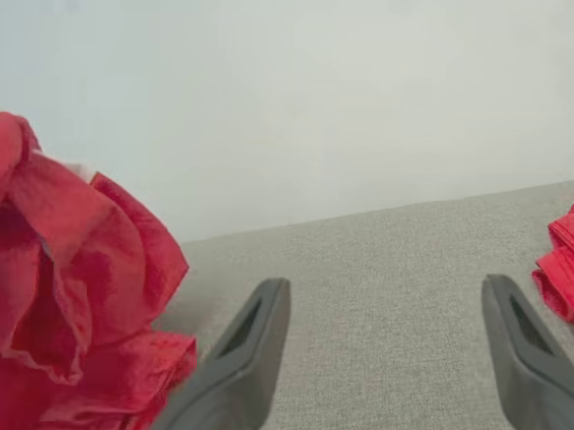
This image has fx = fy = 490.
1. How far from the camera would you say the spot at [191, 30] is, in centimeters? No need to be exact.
63 cm.
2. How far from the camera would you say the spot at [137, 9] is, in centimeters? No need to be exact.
63 cm.
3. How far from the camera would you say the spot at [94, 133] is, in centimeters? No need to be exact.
70 cm.
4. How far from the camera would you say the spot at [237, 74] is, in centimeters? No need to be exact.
64 cm.
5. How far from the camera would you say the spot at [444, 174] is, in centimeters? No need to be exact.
63 cm.
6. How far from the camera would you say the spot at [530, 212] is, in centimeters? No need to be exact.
40 cm.
